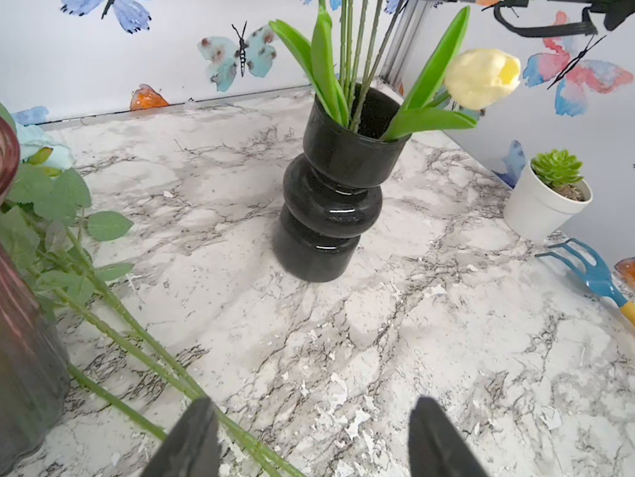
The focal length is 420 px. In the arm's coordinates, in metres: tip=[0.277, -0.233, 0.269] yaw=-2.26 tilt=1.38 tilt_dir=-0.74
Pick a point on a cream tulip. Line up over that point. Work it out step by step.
Cream tulip: pixel (483, 74)
Spot straight below the gripper: below the picture
Gap right in the picture ≈ 0.100 m
Gap up in the picture ≈ 0.177 m
Picture right, in the arm's axes = (cos(yaw), sin(yaw)) = (cos(-2.26), sin(-2.26)) = (-0.636, -0.772)
Picture up, in the arm's axes = (-sin(yaw), cos(yaw)) = (0.772, -0.636)
Move = gap right × picture right + gap up × picture up = 0.100 × (-0.636, -0.772) + 0.177 × (0.772, -0.636) = (0.073, -0.190) m
Target = tip + move = (0.277, -0.233) + (0.073, -0.190) = (0.350, -0.423) m
Length of the move = √(0.073² + (-0.190)²) = 0.204 m
Lined up before the move (within 0.02 m)? 0.204 ≥ 0.02, so no
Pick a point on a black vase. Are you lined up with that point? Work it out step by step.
Black vase: pixel (335, 175)
Spot straight below the gripper: below the picture
Gap right in the picture ≈ 0.060 m
Gap up in the picture ≈ 0.249 m
Picture right, in the arm's axes = (cos(yaw), sin(yaw)) = (cos(-2.26), sin(-2.26)) = (-0.636, -0.772)
Picture up, in the arm's axes = (-sin(yaw), cos(yaw)) = (0.772, -0.636)
Move = gap right × picture right + gap up × picture up = 0.060 × (-0.636, -0.772) + 0.249 × (0.772, -0.636) = (0.154, -0.205) m
Target = tip + move = (0.277, -0.233) + (0.154, -0.205) = (0.431, -0.438) m
Length of the move = √(0.154² + (-0.205)²) = 0.256 m
Lined up (within 0.02 m)? 0.256 ≥ 0.02, so no
